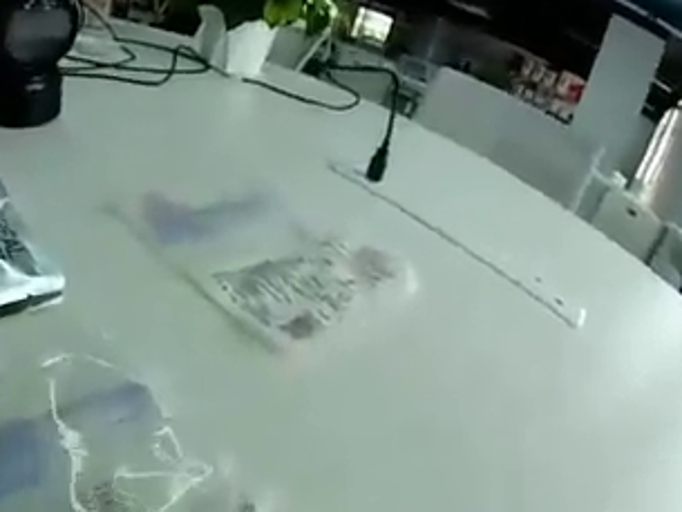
The surface at (16, 242) sits 19.5 centimeters from the camera.
Looking through the camera, the surface at (74, 23) is about 34.9 centimeters away.
The surface at (50, 340) has a depth from the camera of 16.4 centimeters.
Looking through the camera, the surface at (488, 285) is about 37.9 centimeters away.
